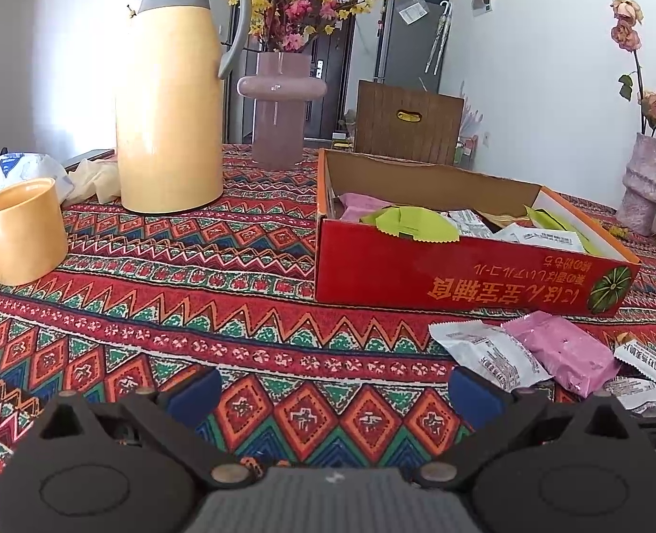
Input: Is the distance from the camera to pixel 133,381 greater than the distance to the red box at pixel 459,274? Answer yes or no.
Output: no
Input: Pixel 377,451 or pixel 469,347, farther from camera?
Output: Pixel 469,347.
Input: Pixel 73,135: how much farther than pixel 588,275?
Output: 2.098m, approximately.
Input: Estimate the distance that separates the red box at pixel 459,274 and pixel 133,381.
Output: Looks like 0.236m.
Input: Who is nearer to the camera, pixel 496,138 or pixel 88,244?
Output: The closer one is pixel 88,244.
